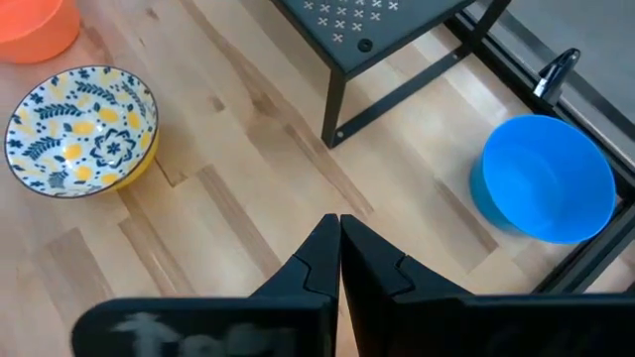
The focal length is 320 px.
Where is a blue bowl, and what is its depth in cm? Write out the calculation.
Location: (541, 177)
Endpoints: (531, 235), (560, 121)
Apparent span = √((560 - 531)² + (235 - 121)²) = 118 px
Actual span ≈ 11.2 cm
Distance from the camera = focal length × actual span / apparent span = 320 × 11.2 / 118 = 30.4 cm
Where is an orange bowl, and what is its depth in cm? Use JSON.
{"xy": [36, 45], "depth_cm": 31.8}
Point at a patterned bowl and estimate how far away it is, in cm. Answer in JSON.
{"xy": [82, 134], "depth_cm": 30.5}
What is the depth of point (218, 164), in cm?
31.9
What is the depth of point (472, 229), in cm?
31.3
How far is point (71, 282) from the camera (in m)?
0.279
